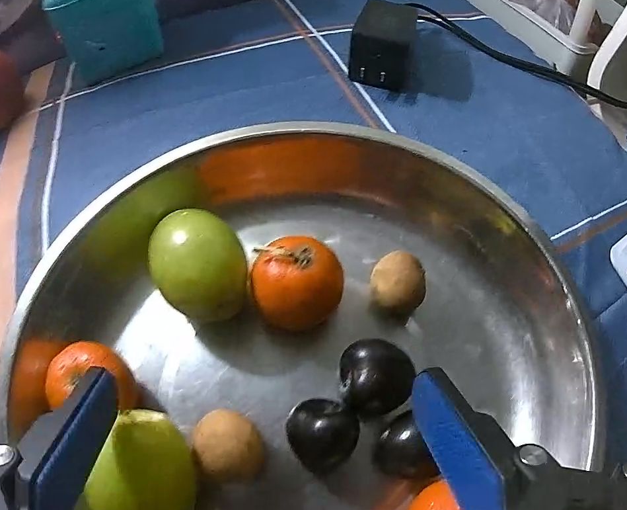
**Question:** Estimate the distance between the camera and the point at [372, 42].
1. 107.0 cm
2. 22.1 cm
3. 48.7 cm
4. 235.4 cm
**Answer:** 2

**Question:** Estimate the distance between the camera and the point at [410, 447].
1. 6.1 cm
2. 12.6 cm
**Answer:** 2

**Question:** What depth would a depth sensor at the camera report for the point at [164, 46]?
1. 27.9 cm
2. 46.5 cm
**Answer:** 1

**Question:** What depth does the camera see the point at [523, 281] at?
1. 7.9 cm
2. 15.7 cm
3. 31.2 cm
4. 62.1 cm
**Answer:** 2

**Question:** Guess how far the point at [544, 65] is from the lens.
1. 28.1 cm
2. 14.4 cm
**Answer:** 1

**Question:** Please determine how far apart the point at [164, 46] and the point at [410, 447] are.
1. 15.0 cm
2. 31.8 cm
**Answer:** 2

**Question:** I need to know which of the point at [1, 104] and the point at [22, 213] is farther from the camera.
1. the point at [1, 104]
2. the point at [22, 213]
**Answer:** 1

